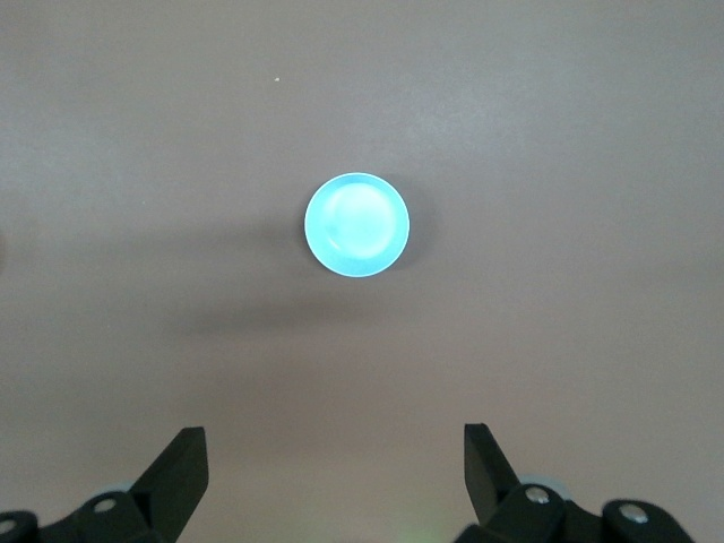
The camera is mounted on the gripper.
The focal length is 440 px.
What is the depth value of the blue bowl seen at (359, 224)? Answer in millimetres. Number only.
544
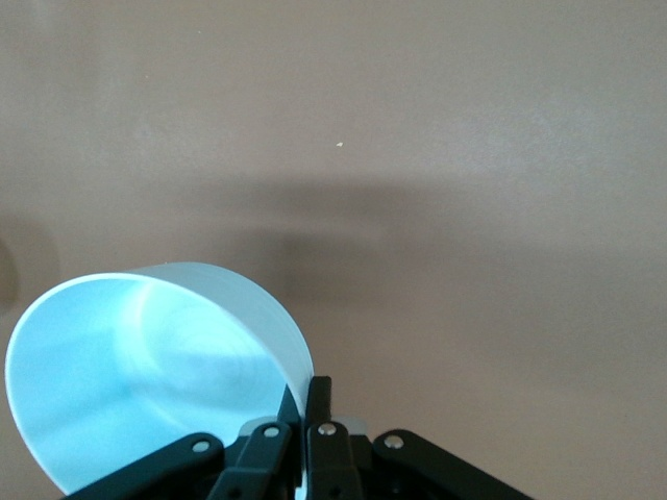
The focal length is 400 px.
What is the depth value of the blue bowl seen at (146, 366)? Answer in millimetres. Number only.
189
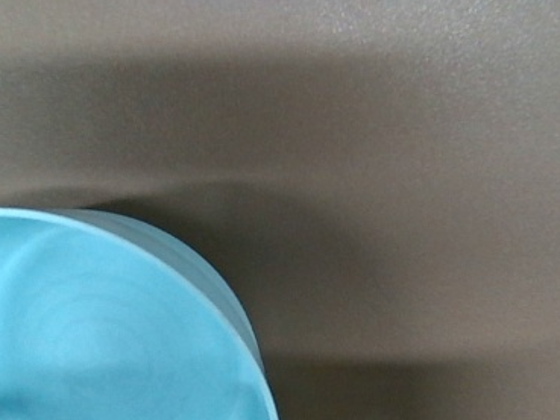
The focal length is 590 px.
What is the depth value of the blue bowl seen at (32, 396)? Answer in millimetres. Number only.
190
